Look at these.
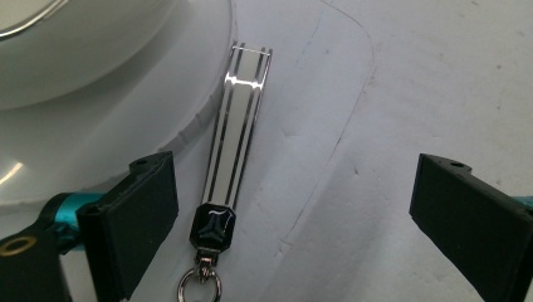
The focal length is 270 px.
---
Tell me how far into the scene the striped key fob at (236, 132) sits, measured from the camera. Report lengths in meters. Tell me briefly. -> That's 0.111 m.
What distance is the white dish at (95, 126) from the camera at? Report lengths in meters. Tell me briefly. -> The camera is 0.104 m from the white dish at (95, 126).
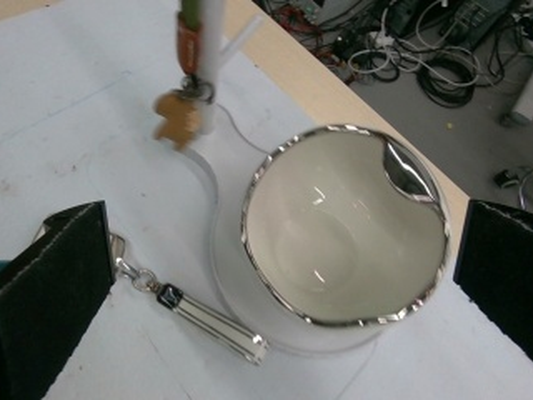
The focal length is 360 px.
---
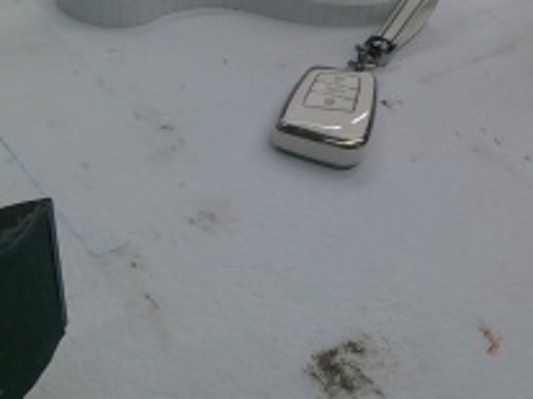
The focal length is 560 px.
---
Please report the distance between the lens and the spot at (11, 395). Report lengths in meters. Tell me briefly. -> It's roughly 0.076 m from the lens.
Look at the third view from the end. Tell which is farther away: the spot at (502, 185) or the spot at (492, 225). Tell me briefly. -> The spot at (502, 185) sits farther back.
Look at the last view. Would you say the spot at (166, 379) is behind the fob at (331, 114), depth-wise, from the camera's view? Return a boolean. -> False
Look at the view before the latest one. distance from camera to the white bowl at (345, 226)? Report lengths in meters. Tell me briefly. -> The depth is 0.292 m.
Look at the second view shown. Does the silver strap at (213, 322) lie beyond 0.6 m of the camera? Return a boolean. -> False
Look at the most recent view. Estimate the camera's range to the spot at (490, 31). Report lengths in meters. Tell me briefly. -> I'd say 0.376 m.
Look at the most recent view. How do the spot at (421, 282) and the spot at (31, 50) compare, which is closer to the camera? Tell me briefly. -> The nearer one is the spot at (421, 282).
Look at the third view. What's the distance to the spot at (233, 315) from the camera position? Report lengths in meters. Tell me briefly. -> It's about 0.176 m away.
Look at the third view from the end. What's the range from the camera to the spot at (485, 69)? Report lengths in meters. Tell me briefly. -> 0.150 m from the camera.
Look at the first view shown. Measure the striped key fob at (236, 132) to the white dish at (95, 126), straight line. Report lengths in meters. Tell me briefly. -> It comes to 0.054 m.
